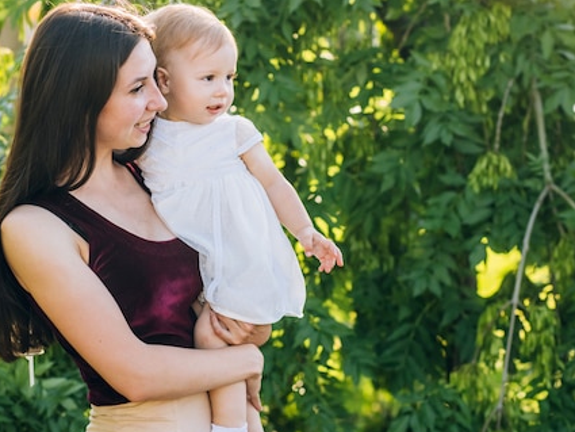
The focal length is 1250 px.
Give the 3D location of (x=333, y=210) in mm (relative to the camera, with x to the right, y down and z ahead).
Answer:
(154, -18, 4194)

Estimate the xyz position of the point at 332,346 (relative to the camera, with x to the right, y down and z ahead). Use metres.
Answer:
(0.14, 0.42, 4.01)

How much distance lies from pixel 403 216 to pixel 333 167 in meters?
0.36

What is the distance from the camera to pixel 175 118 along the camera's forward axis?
8.05ft

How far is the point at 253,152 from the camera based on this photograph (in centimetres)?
251

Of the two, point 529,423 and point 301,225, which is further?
point 529,423

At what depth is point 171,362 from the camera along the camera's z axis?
2.18 meters

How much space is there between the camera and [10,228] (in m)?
2.15

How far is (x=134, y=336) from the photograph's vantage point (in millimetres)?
2168

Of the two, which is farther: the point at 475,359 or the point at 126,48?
the point at 475,359

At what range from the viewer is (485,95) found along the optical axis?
168 inches

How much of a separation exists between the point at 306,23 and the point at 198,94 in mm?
1956

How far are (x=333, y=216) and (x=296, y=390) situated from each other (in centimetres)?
60

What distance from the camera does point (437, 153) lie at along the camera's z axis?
435 cm

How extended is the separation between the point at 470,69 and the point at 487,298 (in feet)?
2.76

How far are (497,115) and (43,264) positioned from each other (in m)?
2.65

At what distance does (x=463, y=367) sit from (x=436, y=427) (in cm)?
24

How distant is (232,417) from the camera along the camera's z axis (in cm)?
232

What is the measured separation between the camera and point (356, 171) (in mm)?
4519

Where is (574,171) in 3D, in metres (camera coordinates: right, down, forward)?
(0.94, -0.15, 4.11)

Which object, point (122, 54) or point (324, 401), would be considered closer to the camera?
point (122, 54)
